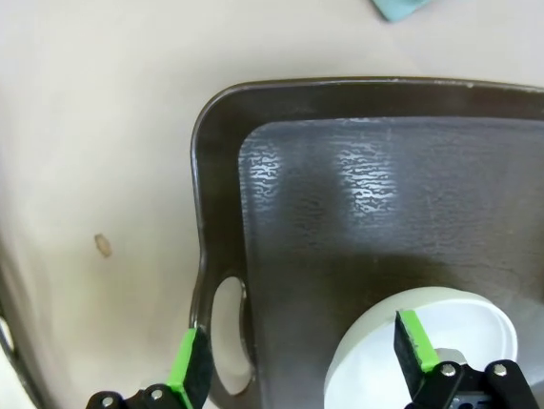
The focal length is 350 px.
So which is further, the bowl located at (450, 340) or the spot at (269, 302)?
spot at (269, 302)
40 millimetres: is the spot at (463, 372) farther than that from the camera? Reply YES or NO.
YES
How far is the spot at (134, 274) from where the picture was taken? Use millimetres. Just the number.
204
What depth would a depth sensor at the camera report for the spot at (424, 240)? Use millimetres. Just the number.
191
